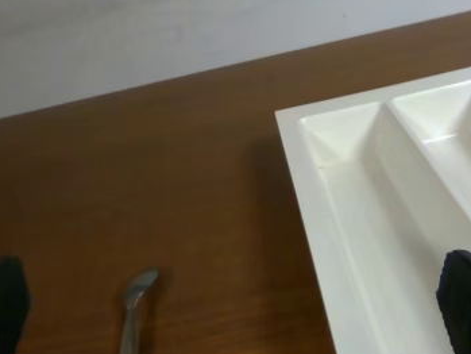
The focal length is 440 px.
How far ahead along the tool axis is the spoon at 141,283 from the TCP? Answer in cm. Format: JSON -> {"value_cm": 16.2}
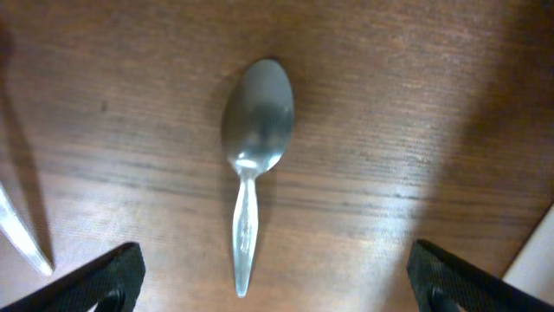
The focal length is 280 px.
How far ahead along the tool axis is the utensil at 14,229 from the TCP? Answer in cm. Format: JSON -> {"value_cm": 4.2}
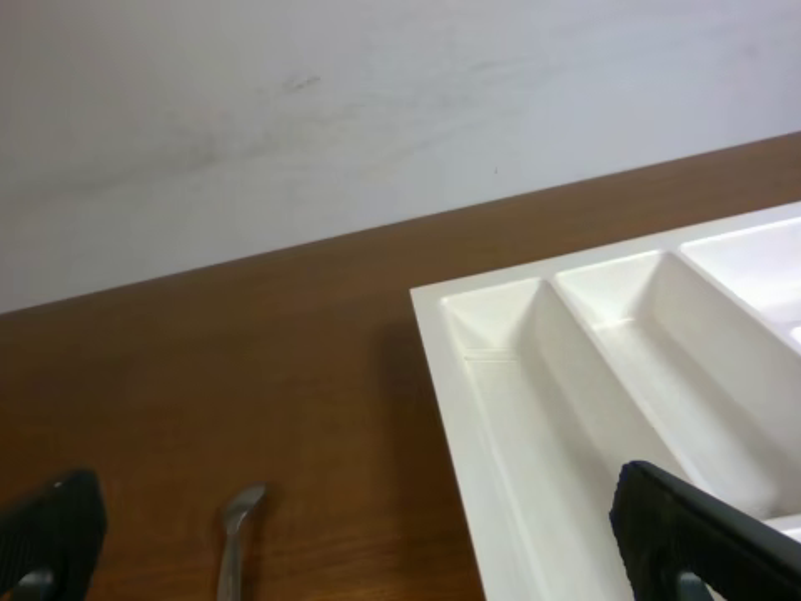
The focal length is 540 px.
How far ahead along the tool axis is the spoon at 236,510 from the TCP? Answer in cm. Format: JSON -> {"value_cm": 15.7}
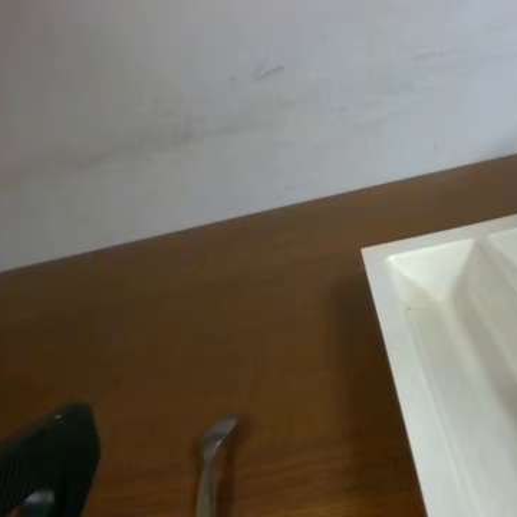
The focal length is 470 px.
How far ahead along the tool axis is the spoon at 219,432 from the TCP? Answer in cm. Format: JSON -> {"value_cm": 16.1}
